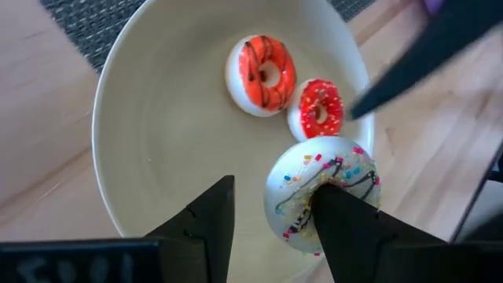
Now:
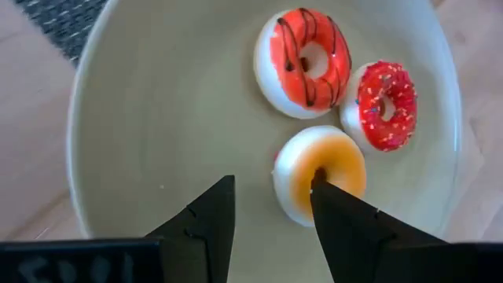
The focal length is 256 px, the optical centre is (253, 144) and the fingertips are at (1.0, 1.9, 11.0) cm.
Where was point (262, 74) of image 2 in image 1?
[231, 82]
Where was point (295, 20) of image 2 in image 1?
[257, 44]
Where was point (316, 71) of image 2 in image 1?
[270, 82]
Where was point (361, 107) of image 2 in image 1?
[301, 111]
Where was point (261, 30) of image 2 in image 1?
[232, 49]
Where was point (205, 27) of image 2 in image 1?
[191, 43]
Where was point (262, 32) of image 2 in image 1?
[233, 51]
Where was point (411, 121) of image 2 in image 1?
[337, 124]
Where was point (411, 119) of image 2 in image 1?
[338, 123]
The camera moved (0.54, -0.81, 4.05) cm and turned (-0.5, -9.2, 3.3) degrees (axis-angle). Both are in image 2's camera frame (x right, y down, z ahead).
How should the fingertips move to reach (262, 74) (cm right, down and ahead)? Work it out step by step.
In image 1: (231, 82)
Lens distortion: small
Corrected for the turn = (231, 82) rotated by (0.5, 9.2, -3.3) degrees = (269, 80)
Shift in x = 269 − 262 = 7 px, too small to triangulate
Depth ≈ 11.4 cm
Right of the camera = (x − centre x) × depth / focal length = (262 − 253) × 11.4 / 256 = 0.4 cm
Down from the camera = (y − centre y) × depth / focal length = (74 − 144) × 11.4 / 256 = -3.1 cm
From the fingertips = (right, down, depth) − fingertips = (0.4, -3.1, 11.4) − (1.0, 1.9, 11.0) = (-0.6, -5.0, 0.4) cm
Between the fingers? no
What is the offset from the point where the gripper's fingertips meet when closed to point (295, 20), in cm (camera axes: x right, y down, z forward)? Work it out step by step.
In image 1: (257, 44)
Lens distortion: small
Corrected for the turn = (257, 44) rotated by (0.5, 9.2, -3.3) degrees = (293, 39)
Shift in y = 39 − 20 = 19 px
Pixels from centre = 39 − 144 = -105 px
Depth = (focal length × move down − pixels from centre × move ahead) / shift = (256 × (-0.81) − (-105) × 4.05) / 19 = (-207.36 − (-425.25)) / 19 = 217.89 / 19 = 11.5 cm
Right of the camera = (x − centre x) × depth / focal length = (295 − 253) × 11.5 / 256 = 1.9 cm
Down from the camera = (y − centre y) × depth / focal length = (20 − 144) × 11.5 / 256 = -5.6 cm
From the fingertips = (right, down, depth) − fingertips = (1.9, -5.6, 11.5) − (1.0, 1.9, 11.0) = (0.9, -7.5, 0.5) cm
Between the fingers? no
